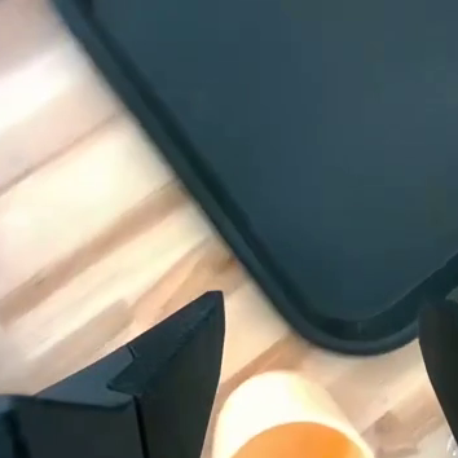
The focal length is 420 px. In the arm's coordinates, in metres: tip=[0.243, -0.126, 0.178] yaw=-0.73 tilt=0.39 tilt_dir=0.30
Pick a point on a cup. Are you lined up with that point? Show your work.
Cup: pixel (273, 406)
Spot straight below the gripper: (249, 262)
Gap right in the image ≈ 0.009 m
Gap up in the image ≈ -0.076 m
Image right, in the arm's axes = (cos(yaw), sin(yaw)) = (cos(-0.73), sin(-0.73)) = (0.745, -0.667)
Image up, in the arm's axes = (-sin(yaw), cos(yaw)) = (0.667, 0.745)
Move = gap right · image right + gap up · image up = 0.009 · (0.745, -0.667) + (-0.076) · (0.667, 0.745) = (-0.044, -0.063) m
Goal = tip + move = (0.243, -0.126) + (-0.044, -0.063) = (0.199, -0.189) m
Length of the move = √((-0.044)² + (-0.063)²) = 0.077 m
Lined up (within 0.02 m)? 0.077 ≥ 0.02, so no
